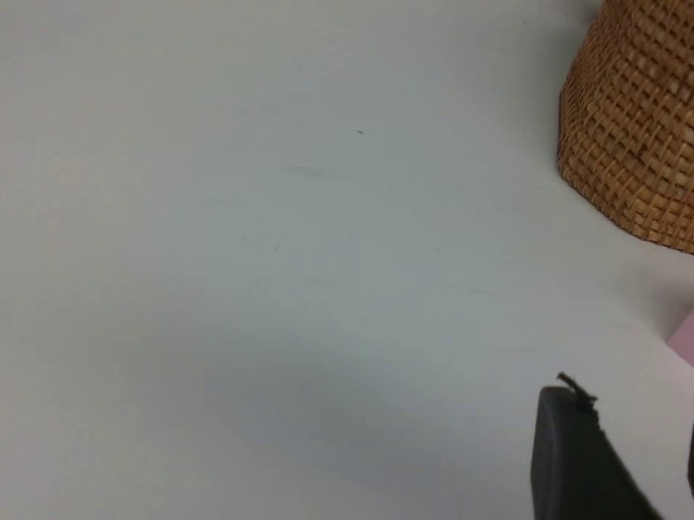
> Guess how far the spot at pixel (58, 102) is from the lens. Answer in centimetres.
33.5
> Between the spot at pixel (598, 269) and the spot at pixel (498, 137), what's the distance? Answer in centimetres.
11.1
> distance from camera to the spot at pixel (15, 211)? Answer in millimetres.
278
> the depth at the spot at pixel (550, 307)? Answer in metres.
0.299
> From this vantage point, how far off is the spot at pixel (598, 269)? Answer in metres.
0.325
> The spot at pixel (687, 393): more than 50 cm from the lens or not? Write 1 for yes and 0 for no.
0
